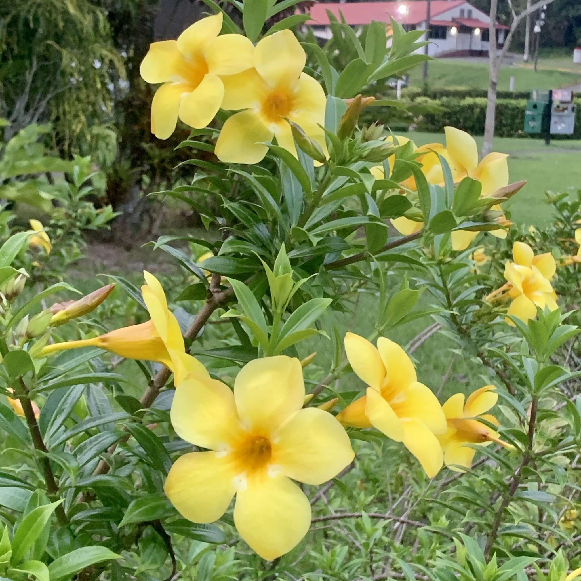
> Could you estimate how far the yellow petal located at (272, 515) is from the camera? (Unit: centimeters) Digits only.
35.2
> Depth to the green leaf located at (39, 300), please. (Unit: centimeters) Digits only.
38.6
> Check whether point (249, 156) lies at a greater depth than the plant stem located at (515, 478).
no
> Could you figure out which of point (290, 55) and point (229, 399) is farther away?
point (290, 55)
